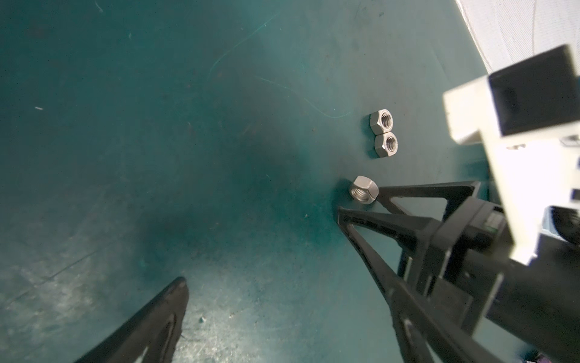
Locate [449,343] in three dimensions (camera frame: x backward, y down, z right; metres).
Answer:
(-0.061, 0.047, 0.049)

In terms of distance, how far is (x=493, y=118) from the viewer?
8.5 centimetres

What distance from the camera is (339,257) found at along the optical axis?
7.29 inches

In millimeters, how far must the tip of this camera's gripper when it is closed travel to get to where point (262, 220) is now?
64

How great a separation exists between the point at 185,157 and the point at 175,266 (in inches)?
2.46

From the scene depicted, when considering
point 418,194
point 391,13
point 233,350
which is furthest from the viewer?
point 391,13

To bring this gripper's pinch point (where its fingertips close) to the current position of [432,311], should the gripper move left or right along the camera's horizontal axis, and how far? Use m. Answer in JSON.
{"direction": "right", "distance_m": 0.052}

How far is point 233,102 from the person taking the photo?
14.7 centimetres

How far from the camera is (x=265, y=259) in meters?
0.151

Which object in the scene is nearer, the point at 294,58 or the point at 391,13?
the point at 294,58

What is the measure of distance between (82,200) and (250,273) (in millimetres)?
104

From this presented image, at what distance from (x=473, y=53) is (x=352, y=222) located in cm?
44.5

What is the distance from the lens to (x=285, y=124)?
0.167 m

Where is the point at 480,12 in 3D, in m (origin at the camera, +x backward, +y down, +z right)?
(-0.369, -0.277, 0.353)

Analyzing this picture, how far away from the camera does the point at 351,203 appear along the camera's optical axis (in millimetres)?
197

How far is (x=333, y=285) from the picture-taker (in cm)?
17.9

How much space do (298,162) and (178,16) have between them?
0.412 ft

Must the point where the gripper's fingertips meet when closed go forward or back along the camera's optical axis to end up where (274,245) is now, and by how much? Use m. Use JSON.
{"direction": "forward", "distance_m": 0.061}

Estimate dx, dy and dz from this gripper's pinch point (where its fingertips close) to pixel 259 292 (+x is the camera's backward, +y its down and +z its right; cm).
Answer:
(-5.3, 2.8, -1.9)

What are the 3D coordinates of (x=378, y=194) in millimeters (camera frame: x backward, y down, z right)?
(-187, 16, 84)

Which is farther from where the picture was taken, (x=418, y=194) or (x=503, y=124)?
(x=418, y=194)

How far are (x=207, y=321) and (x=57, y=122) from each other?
132 mm

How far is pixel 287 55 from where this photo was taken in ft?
0.570

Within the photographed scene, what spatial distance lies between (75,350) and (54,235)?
0.054 meters

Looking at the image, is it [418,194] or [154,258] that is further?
[418,194]

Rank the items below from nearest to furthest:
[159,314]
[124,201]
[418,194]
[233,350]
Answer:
[159,314] → [124,201] → [233,350] → [418,194]

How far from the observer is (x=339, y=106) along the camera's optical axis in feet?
0.653
